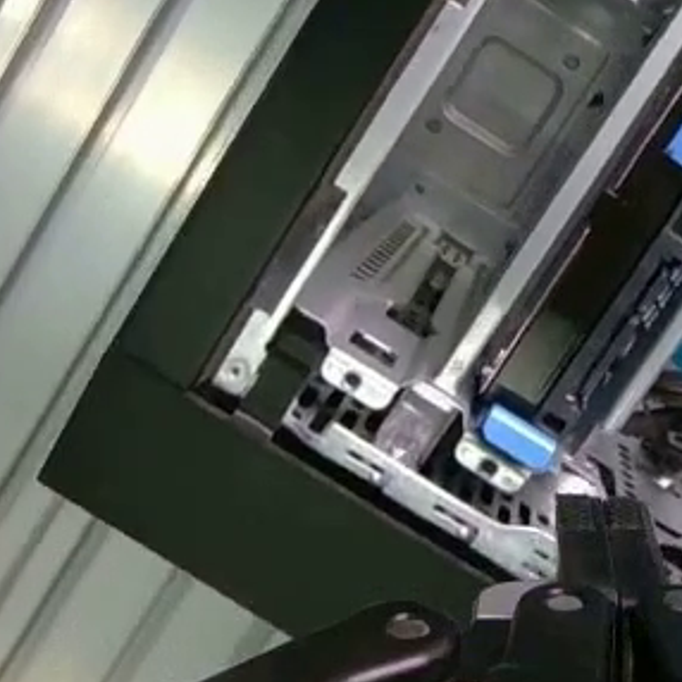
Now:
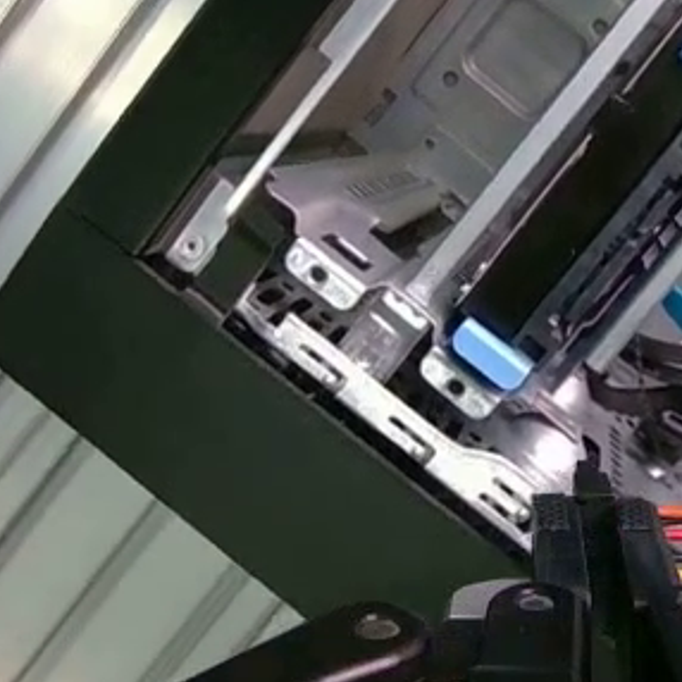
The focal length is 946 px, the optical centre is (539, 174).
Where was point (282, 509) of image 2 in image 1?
[346, 597]
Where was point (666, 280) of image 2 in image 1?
[667, 347]
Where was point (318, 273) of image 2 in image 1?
[352, 378]
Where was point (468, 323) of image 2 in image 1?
[495, 410]
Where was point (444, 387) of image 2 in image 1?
[478, 467]
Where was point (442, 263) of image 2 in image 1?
[465, 354]
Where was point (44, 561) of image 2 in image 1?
[91, 613]
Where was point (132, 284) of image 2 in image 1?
[186, 415]
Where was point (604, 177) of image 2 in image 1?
[605, 265]
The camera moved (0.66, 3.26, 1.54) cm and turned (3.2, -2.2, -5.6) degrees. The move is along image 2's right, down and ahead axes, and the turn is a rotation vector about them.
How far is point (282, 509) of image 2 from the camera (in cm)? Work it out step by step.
Match in image 1: (346, 597)
Lens distortion: small
With the camera's turn undone = (346, 597) rotated by (-3.2, 2.2, 5.6) degrees = (335, 639)
Shift in y = 639 − 509 = 130 px
Pixels from centre = 639 − 174 = 465 px
Depth = (focal length × move down − pixels from centre × move ahead) / shift = (946 × 3.26 − 465 × 1.54) / 130 = (3083.96 − 716.1) / 130 = 2367.86 / 130 = 18.2 cm
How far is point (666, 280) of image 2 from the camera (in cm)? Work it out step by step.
Match in image 1: (667, 347)
Lens distortion: small
With the camera's turn undone = (667, 347) rotated by (-3.2, 2.2, 5.6) degrees = (685, 417)
Shift in y = 417 − 280 = 137 px
Pixels from centre = 417 − 174 = 243 px
Depth = (focal length × move down − pixels from centre × move ahead) / shift = (946 × 3.26 − 243 × 1.54) / 137 = (3083.96 − 374.22) / 137 = 2709.74 / 137 = 19.8 cm
